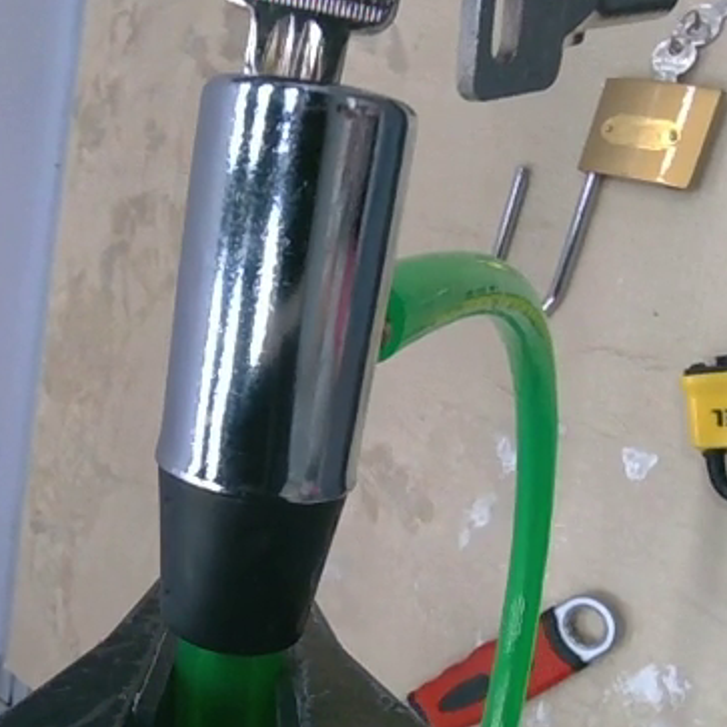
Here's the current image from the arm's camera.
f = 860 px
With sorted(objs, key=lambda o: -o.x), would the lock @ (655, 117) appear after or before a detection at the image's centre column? before
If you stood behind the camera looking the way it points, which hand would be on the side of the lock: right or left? right
